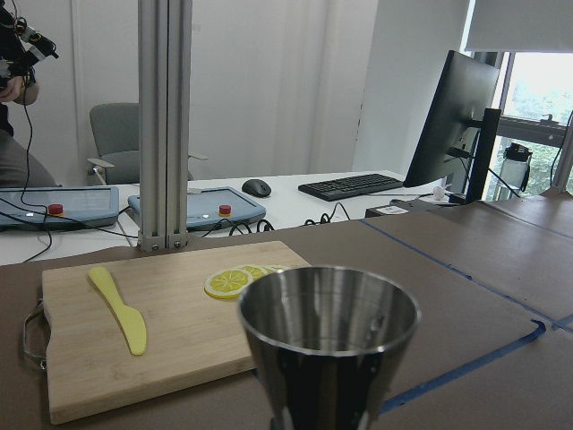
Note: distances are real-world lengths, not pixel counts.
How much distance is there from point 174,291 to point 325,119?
2276 mm

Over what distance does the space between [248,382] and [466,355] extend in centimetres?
24.4

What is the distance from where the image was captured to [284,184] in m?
1.433

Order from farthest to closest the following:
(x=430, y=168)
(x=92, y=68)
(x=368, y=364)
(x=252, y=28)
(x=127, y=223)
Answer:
(x=252, y=28) > (x=92, y=68) > (x=430, y=168) > (x=127, y=223) > (x=368, y=364)

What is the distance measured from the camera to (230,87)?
103.94 inches

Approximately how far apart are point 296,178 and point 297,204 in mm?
309

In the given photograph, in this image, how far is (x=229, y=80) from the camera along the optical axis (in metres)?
2.625

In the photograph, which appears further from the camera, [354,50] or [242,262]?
[354,50]

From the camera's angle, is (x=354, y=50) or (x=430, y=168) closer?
(x=430, y=168)

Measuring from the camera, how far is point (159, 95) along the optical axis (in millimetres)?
542

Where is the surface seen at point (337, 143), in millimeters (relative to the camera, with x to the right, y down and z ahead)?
(307, -452, 2558)

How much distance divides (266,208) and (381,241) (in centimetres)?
48.9

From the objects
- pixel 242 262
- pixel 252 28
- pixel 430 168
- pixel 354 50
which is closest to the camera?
pixel 242 262

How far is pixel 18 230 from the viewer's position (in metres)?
0.874

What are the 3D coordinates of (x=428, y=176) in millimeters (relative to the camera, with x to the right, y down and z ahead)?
(365, -104, 1077)

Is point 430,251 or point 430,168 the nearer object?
point 430,251

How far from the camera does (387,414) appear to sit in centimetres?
36.3

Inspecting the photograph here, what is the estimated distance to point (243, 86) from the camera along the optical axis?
2.691 metres

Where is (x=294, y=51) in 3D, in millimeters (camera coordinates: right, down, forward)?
(46, -1083, 2721)

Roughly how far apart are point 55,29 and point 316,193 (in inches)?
65.21

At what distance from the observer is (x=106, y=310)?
43.4 cm

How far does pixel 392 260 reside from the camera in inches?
26.66

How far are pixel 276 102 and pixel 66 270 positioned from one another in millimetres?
2513
